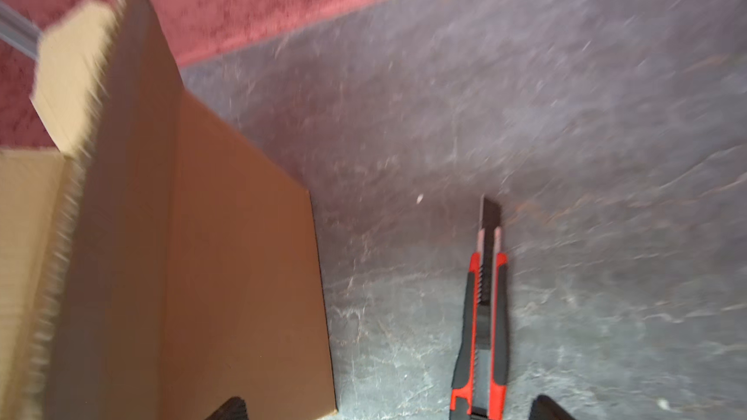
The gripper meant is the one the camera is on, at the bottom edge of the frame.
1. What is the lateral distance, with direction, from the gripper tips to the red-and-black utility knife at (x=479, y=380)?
Right by 3.0 in
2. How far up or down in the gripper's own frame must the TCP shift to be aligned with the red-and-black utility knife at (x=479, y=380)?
Down by 3.9 in
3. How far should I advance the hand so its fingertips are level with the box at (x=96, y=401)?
About 0.2 in
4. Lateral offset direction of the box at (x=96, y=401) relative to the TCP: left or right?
Left
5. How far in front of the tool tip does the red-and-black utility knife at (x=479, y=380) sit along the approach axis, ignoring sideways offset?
About 3.8 in
